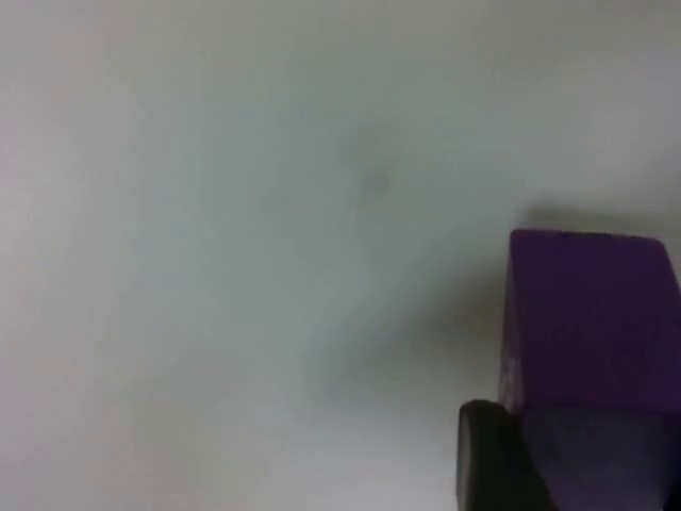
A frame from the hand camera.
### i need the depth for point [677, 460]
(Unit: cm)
11.7 cm

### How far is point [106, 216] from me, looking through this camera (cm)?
16.9 cm

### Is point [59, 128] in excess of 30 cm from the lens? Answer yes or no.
No

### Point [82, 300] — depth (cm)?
17.1 cm

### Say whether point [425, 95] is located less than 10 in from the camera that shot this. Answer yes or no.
Yes

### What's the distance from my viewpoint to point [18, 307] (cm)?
17.3 cm

